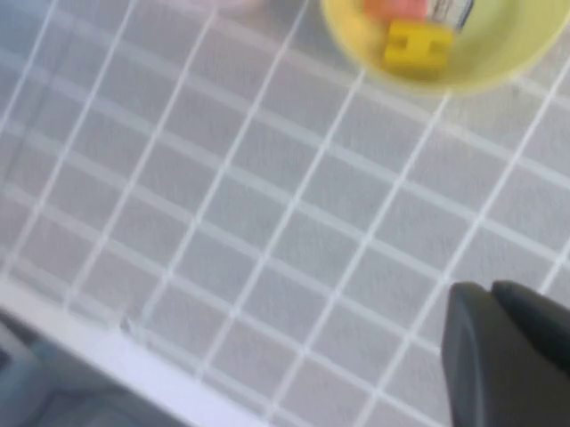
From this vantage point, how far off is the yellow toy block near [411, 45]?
29.2 cm
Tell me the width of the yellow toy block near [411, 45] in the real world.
3.4 cm
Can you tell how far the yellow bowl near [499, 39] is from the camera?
29.0 cm
